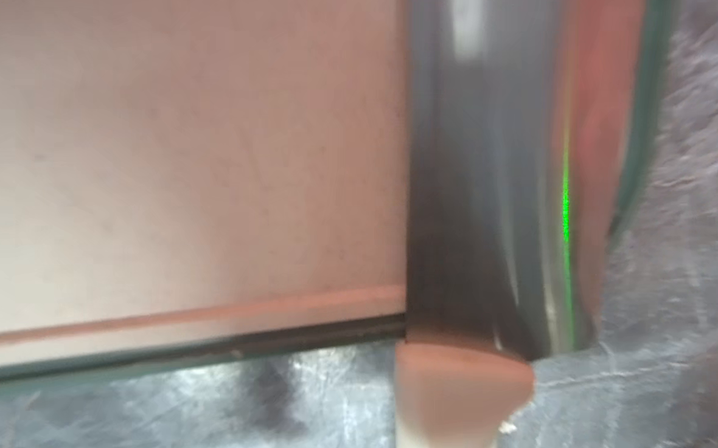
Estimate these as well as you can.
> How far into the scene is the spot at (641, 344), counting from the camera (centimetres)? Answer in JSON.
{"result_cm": 10}
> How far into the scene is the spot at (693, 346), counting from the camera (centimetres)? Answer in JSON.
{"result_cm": 11}
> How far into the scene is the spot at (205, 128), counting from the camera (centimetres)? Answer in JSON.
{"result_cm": 8}
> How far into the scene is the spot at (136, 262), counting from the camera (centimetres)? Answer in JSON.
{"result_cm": 9}
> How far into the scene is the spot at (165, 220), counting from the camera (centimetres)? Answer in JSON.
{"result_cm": 9}
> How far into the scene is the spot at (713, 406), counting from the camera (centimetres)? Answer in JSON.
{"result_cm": 11}
